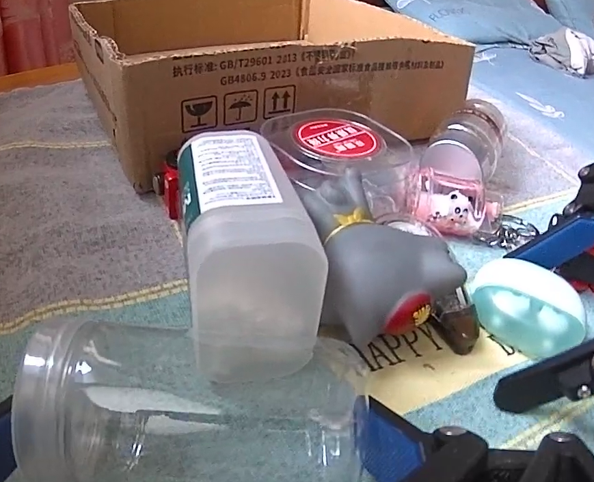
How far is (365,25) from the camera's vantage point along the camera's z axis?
43.8cm

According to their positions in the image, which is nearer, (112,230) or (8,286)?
(8,286)

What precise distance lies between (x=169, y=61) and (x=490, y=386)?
0.21m

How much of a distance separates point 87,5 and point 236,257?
14.68 inches

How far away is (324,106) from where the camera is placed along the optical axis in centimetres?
29.9

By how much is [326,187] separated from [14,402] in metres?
0.15

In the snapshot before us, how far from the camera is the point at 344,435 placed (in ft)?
0.40

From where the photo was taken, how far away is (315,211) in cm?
21.0

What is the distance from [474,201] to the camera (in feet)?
0.87

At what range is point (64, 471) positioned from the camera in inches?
4.15

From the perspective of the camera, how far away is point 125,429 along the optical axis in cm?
11.0

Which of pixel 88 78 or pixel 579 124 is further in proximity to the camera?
pixel 579 124

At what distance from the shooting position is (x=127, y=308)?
204 mm

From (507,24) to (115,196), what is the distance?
4.498ft

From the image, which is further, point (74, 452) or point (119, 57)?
point (119, 57)

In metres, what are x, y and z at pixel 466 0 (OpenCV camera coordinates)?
(0.516, -0.688, 1.303)

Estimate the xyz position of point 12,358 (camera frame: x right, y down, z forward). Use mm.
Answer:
(-109, 45, 172)

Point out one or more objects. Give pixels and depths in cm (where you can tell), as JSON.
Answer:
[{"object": "open cardboard box", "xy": [268, 54], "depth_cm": 26.1}, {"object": "clear jar", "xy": [186, 423]}, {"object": "frosted bottle", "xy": [248, 246], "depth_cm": 14.7}]
